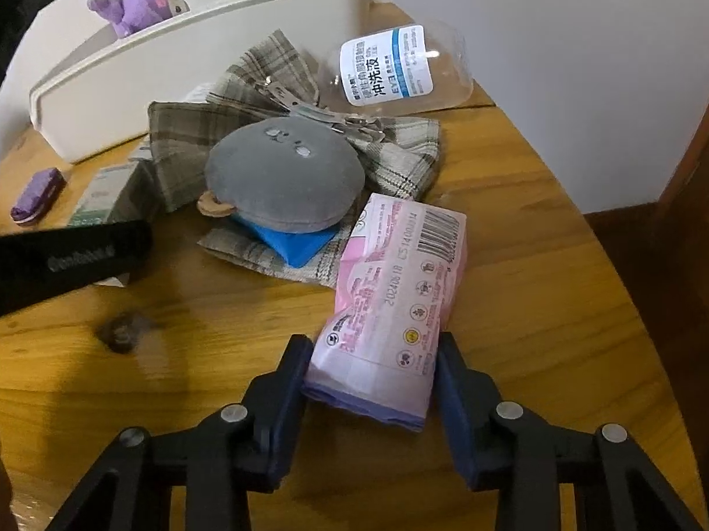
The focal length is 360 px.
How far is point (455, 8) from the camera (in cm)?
46.2
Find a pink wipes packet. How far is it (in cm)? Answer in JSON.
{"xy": [401, 266], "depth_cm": 12.4}
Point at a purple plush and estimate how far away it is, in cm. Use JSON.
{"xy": [142, 6], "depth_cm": 23.3}
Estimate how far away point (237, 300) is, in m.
0.149
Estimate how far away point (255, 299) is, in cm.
14.9
